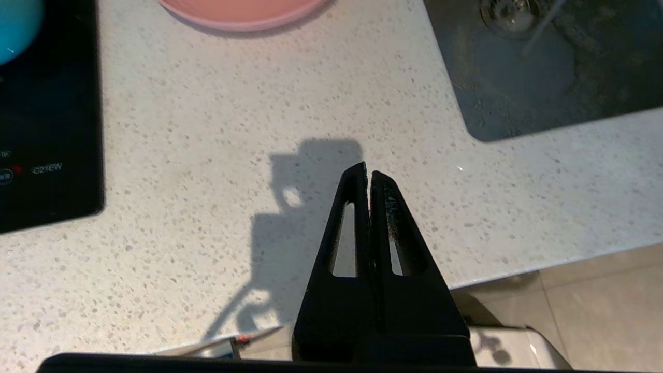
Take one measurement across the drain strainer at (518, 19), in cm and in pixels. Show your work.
Actual size ≈ 5.4 cm
Edges: (483, 19), (539, 19)
Apparent size = 539 - 483 = 56 px
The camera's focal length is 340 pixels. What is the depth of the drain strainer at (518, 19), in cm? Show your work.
Depth = focal length · actual size / apparent size = 340 · 5.4 / 56 = 32.8 cm
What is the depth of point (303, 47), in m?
0.297
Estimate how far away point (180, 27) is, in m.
0.300
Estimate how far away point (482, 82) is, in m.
0.291
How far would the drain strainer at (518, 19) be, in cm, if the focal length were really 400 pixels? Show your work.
Depth = focal length · actual size / apparent size = 400 · 5.4 / 56 = 38.6 cm
